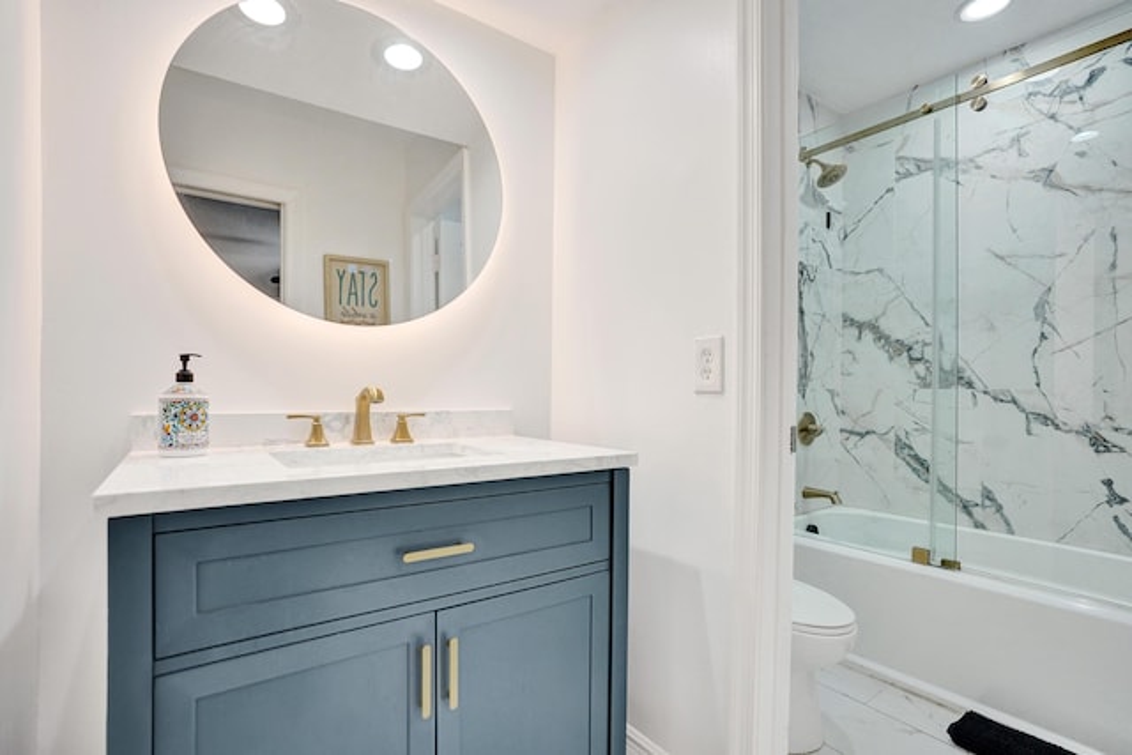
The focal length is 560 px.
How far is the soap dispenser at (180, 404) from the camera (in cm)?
114.2
